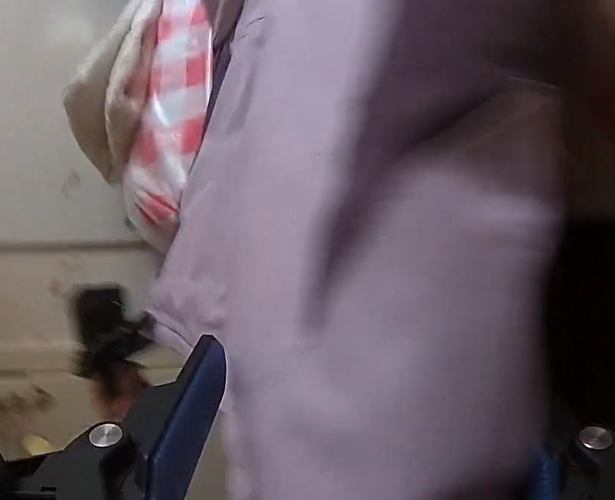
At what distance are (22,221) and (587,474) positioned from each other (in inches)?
48.11

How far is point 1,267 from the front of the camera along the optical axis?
3.255 feet

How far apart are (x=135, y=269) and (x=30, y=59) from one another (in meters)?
0.64

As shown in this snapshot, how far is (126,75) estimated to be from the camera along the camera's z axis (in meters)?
0.70

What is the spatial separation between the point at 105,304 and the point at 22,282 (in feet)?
2.23

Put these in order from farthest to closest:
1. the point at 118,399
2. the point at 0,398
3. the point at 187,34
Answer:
the point at 0,398, the point at 187,34, the point at 118,399

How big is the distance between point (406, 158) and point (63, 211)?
1.14 meters

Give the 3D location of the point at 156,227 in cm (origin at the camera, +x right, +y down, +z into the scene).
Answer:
(-27.9, -4.0, 82.1)

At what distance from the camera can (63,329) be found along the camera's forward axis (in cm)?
104.9

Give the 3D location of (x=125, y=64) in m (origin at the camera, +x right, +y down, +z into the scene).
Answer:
(-0.315, -0.309, 0.699)

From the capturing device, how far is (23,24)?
98.1 centimetres

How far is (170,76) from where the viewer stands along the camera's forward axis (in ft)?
2.31

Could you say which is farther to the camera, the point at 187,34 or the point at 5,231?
the point at 5,231

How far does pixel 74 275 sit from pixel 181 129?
598 mm

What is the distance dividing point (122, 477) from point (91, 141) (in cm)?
91.0

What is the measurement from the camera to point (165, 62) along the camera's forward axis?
2.356 feet

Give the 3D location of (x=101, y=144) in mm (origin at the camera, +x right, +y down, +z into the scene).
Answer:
(-418, -206, 853)

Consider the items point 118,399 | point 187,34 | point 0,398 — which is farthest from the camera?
point 0,398

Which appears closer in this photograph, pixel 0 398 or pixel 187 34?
pixel 187 34

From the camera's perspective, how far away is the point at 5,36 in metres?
0.97

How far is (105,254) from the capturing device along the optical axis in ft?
3.56

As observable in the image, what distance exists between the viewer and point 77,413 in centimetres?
105.2
